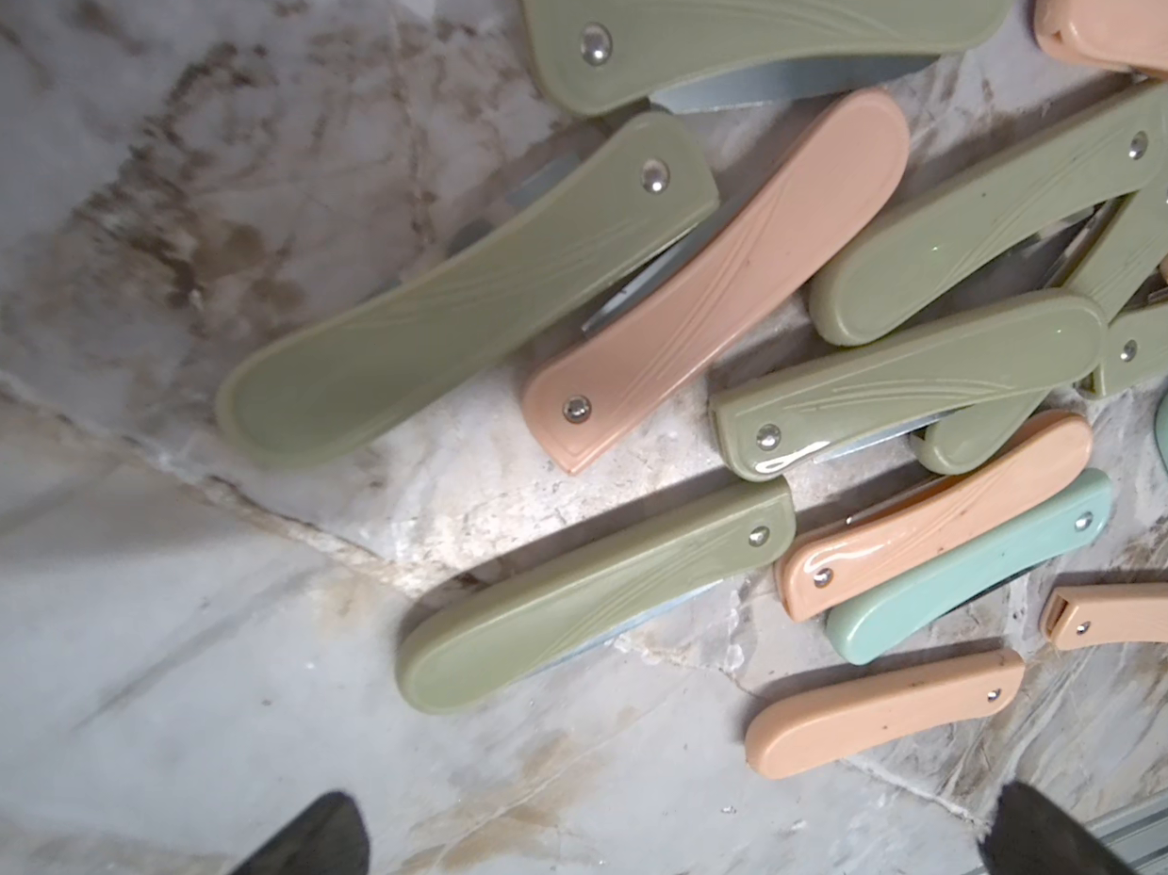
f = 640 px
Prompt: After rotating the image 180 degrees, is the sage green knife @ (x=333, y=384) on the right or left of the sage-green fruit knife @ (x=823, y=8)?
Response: right

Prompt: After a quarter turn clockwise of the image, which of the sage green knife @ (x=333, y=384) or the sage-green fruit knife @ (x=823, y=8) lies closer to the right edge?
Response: the sage-green fruit knife

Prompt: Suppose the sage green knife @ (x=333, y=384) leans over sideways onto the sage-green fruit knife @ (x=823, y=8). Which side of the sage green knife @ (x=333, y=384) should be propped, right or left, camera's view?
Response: right

